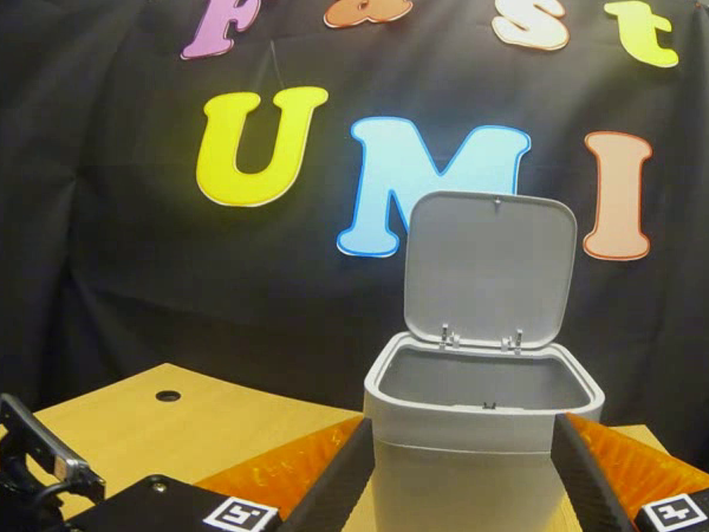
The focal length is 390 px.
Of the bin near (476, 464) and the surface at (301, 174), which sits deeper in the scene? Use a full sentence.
Between the bin near (476, 464) and the surface at (301, 174), the more distant from the lens is the surface at (301, 174).
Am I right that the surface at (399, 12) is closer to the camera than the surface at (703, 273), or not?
No.
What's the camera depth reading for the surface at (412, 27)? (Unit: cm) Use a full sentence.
The surface at (412, 27) lies at roughly 69.9 cm from the camera.
